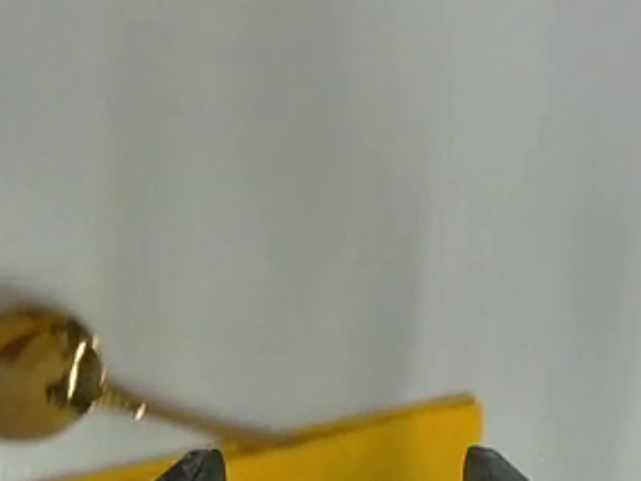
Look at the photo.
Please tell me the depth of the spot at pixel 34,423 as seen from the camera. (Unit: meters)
0.254 meters
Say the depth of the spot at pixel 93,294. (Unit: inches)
11.2 inches
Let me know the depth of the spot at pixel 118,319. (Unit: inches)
11.5 inches
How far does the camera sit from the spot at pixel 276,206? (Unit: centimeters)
33.3 centimeters
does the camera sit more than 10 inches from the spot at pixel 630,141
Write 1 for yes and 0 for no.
1
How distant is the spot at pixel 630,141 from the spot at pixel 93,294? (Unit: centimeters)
33.8 centimeters
